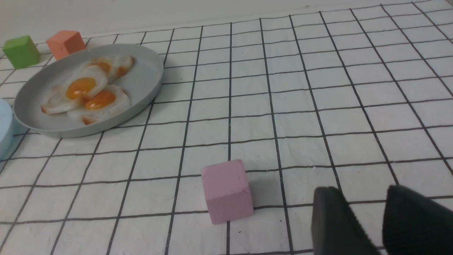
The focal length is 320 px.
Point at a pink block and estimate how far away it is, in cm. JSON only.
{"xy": [227, 191], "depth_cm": 23.9}
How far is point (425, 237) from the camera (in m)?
0.09
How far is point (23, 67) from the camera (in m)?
0.50
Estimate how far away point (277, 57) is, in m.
0.44
